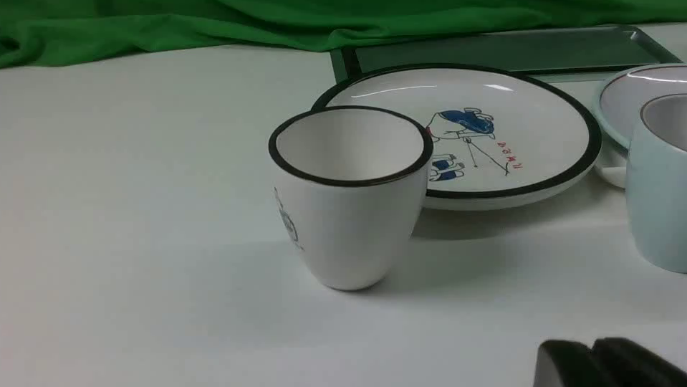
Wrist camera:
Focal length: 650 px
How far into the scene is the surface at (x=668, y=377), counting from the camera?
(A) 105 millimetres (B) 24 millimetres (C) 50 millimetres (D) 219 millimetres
A
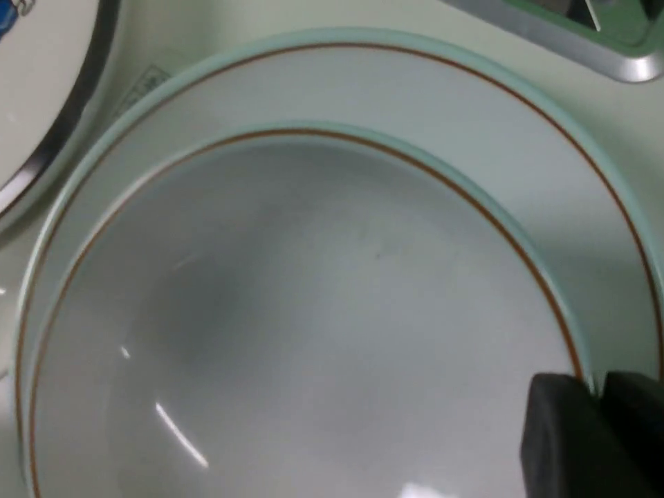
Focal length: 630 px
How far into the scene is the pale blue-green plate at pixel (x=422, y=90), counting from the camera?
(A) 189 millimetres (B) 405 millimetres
A
